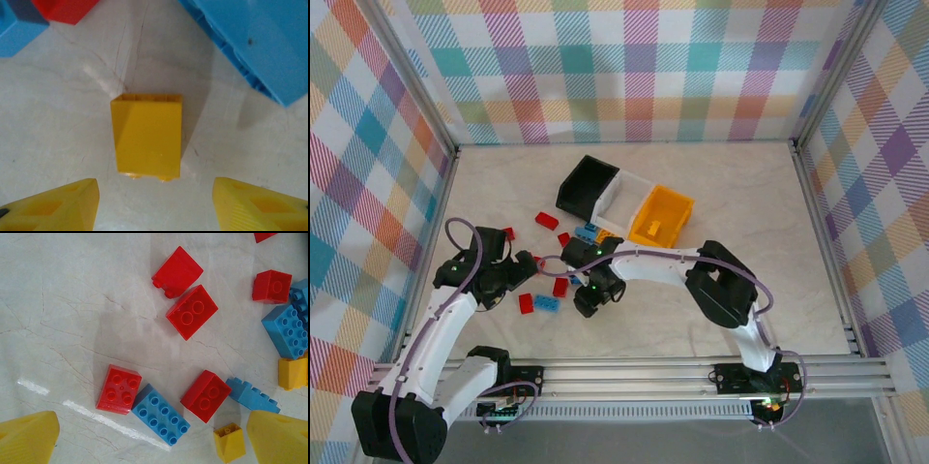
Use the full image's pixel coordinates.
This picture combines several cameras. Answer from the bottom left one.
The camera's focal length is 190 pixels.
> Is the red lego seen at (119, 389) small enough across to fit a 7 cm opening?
Yes.
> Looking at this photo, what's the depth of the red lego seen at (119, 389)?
17.9 cm.
